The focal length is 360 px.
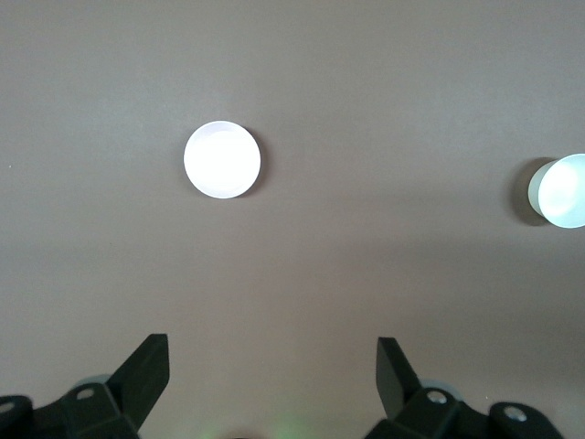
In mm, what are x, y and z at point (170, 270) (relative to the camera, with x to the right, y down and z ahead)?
(-224, 84, 635)

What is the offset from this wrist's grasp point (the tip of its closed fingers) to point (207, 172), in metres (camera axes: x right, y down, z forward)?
(-0.135, -0.146, 0.421)

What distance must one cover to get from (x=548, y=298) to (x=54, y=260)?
2.951 feet

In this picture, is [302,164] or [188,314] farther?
[188,314]

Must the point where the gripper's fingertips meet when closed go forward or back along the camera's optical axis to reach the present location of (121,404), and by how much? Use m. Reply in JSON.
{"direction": "back", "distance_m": 0.049}

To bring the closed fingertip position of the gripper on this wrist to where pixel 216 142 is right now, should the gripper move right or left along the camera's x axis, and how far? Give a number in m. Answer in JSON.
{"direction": "left", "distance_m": 0.117}

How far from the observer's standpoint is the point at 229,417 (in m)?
0.690

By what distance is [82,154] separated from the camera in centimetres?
59.8

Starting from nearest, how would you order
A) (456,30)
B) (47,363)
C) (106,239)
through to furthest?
(456,30), (106,239), (47,363)

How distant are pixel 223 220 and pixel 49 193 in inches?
12.00

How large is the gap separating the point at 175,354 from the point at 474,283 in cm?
56.7

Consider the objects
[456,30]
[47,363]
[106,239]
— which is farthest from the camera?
[47,363]

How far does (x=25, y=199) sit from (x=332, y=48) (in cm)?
58.4

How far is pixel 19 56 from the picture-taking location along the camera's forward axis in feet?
1.866

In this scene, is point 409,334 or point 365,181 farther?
point 409,334

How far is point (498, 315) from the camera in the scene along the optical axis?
647 millimetres

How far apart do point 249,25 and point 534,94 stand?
1.571 ft

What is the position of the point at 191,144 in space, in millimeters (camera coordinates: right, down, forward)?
(-164, -125, 558)

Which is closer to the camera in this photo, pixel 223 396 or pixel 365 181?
pixel 365 181

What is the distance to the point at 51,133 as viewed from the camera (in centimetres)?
59.1

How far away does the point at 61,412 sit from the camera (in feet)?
0.332

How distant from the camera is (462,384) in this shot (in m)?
0.671

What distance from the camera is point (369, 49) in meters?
0.567

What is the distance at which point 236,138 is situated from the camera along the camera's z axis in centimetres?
56.6

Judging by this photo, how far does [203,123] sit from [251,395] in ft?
1.681

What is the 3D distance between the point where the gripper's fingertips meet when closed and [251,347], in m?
0.530

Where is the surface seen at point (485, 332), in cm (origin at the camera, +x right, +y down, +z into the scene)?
(35.4, 20.2, 65.3)
